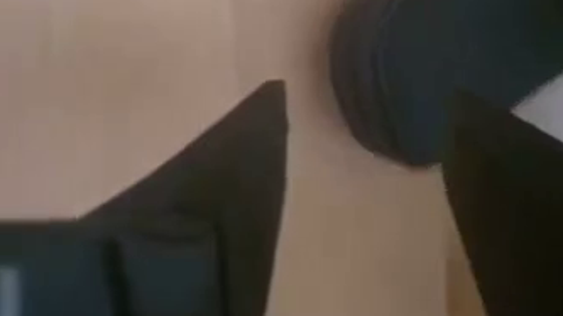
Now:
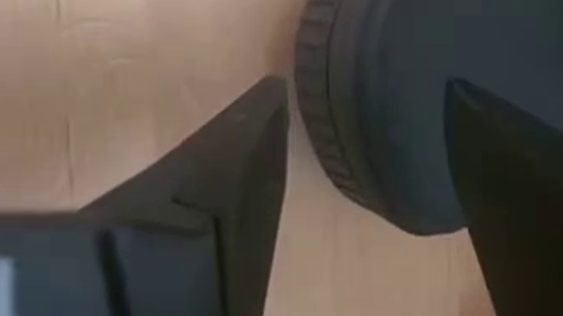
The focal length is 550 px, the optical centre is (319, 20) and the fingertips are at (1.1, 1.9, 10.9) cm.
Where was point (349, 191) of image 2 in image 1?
[359, 138]
